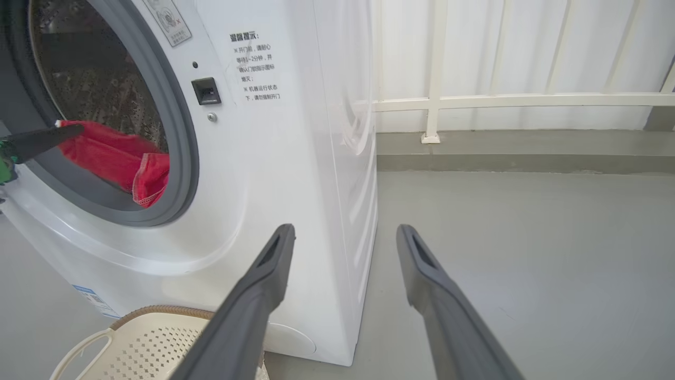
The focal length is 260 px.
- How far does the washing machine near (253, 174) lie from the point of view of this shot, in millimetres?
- That's 242 millimetres.
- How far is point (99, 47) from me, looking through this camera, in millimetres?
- It's 501 millimetres away.
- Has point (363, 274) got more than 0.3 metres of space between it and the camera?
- yes
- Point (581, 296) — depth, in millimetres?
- Roughly 509 millimetres from the viewpoint.
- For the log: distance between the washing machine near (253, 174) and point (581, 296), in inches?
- About 26.7 inches.
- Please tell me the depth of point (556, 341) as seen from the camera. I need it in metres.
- The depth is 0.446 metres.
